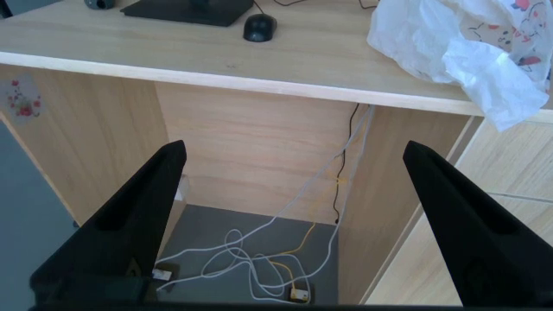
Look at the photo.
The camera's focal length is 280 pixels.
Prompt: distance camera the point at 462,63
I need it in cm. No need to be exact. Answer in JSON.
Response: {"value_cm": 30}

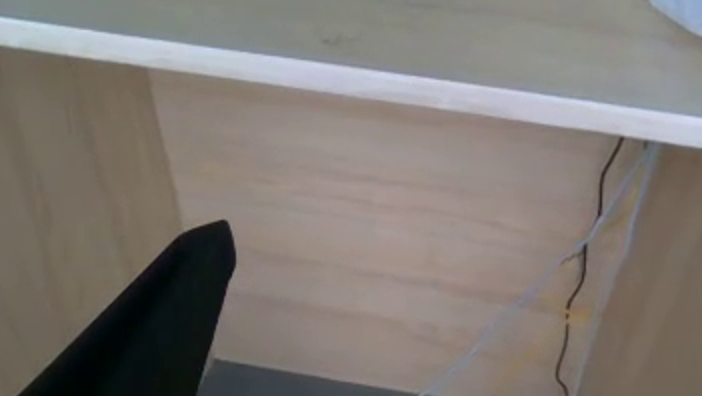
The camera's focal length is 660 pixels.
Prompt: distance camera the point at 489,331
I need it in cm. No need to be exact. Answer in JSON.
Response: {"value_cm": 109}

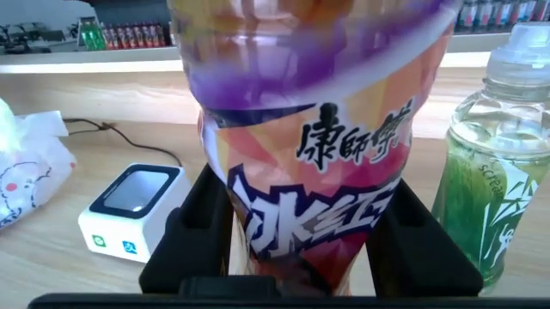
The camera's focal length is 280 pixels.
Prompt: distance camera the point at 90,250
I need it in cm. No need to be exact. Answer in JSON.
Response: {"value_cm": 31}

